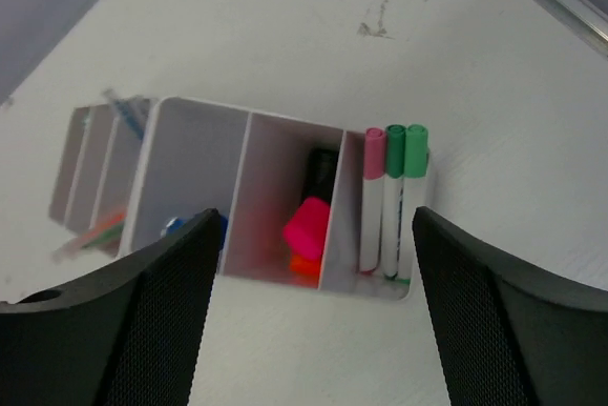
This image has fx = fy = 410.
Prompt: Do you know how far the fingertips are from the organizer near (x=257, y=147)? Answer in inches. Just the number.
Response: 4.2

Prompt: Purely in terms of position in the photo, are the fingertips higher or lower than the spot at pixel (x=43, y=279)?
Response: higher

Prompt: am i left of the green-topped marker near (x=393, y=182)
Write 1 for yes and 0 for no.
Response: 1

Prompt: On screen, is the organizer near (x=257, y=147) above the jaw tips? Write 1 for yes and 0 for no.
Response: 1

